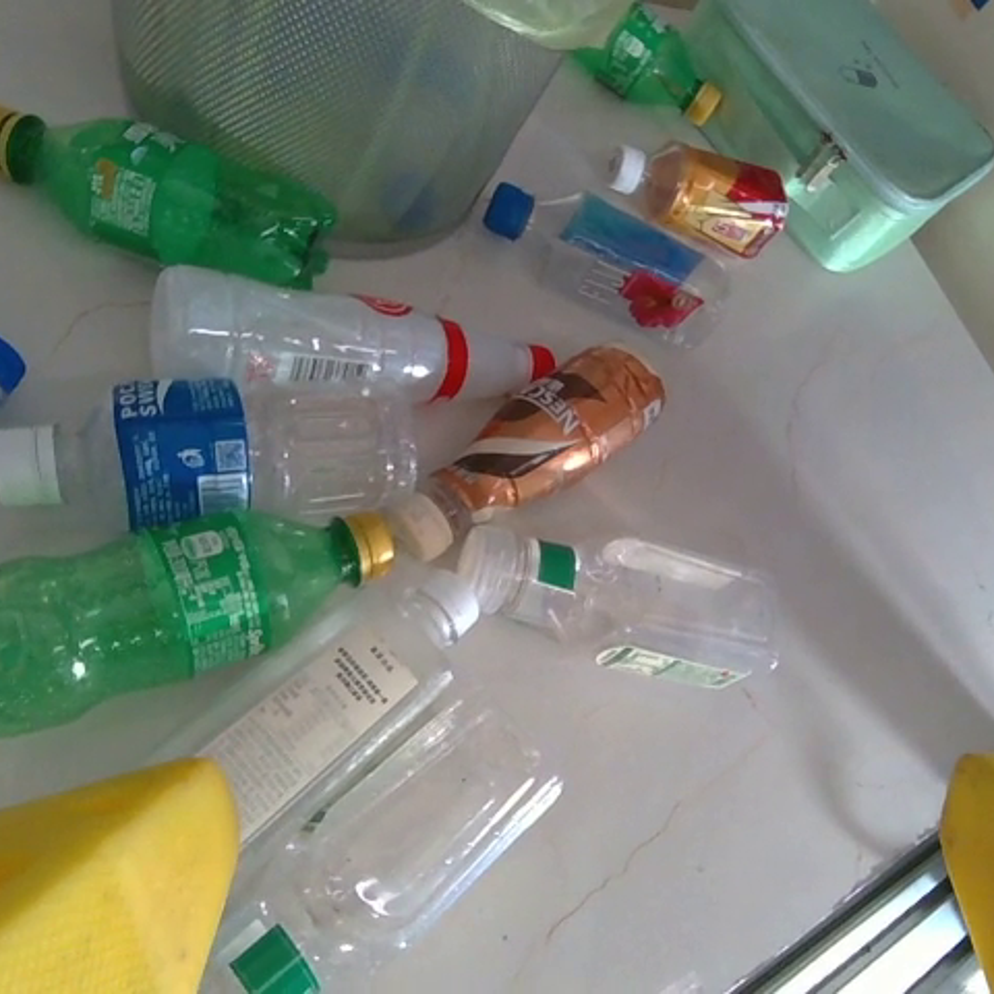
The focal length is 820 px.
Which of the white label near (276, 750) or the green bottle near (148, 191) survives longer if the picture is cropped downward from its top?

the white label

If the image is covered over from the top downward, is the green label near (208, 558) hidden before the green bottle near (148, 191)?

no

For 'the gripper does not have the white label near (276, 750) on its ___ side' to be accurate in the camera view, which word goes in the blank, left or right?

right

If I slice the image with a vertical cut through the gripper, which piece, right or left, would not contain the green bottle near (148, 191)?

right

